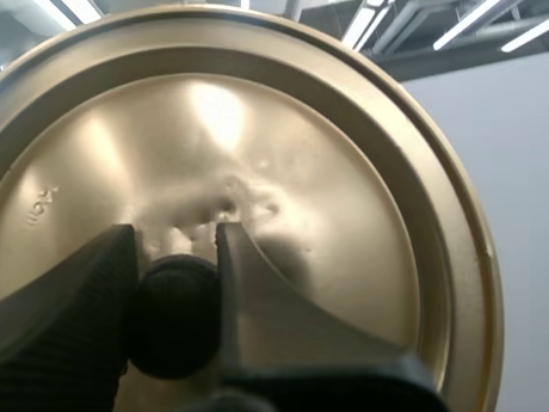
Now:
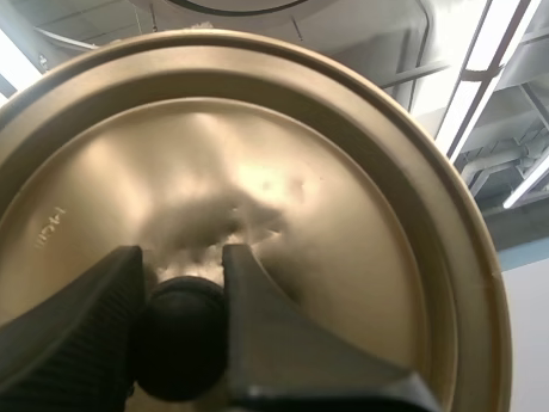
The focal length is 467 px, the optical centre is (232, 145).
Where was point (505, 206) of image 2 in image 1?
[434, 47]
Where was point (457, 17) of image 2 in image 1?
out of view
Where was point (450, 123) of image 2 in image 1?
out of view
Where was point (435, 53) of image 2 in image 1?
out of view
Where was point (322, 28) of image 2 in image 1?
out of view
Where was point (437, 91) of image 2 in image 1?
out of view
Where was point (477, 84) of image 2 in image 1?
out of view
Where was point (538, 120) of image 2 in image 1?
out of view
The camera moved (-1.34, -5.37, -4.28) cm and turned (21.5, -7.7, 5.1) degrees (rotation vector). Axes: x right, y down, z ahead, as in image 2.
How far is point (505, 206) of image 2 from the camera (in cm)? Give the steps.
In image 1: (434, 47)
Lens distortion: small
Without the rotation = (434, 47) rotated by (-21.5, 7.7, -5.1) degrees = (508, 202)
Disparity in y = 202 - 206 = -4 px, too small to triangulate
Depth ≈ 434.2 cm
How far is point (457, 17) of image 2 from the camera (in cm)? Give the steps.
In image 1: out of view, so can't triangulate
Depth ≈ 187.8 cm
